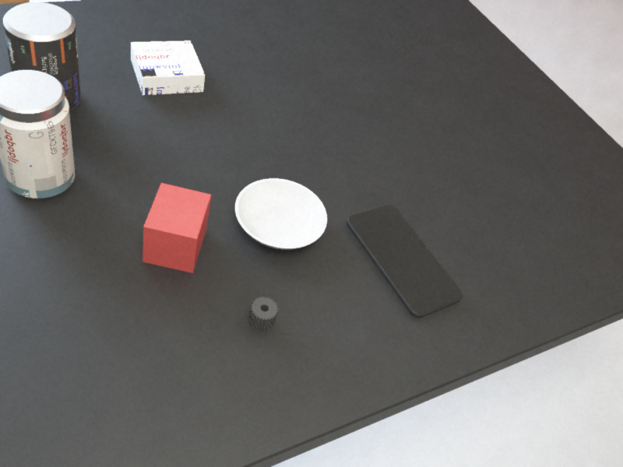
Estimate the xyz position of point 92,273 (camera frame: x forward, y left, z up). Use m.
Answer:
(0.621, 0.218, -0.040)

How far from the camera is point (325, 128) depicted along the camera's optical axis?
84.9cm

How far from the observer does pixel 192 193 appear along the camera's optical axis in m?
0.642

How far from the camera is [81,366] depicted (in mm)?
557

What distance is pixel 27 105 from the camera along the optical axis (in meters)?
0.583

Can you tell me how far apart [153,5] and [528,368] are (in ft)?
4.224

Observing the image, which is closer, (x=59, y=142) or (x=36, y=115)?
(x=36, y=115)

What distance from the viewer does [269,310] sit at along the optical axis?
61.2 centimetres

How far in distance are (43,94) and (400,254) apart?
41.0 centimetres

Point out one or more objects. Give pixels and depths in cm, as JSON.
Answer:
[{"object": "jar", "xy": [35, 135], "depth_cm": 59.6}, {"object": "can", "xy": [44, 44], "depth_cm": 67.4}, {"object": "box", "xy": [167, 68], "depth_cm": 81.2}, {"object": "block", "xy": [176, 227], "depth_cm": 60.8}]

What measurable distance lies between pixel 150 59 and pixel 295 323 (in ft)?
1.362

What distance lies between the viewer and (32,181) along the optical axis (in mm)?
640

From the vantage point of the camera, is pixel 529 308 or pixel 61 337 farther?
pixel 529 308

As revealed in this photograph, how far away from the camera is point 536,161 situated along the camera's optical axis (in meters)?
0.904

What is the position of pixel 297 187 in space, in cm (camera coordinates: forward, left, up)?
(73.2, 1.7, 5.4)

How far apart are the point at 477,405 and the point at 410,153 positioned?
919 millimetres

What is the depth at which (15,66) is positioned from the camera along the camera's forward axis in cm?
70.0
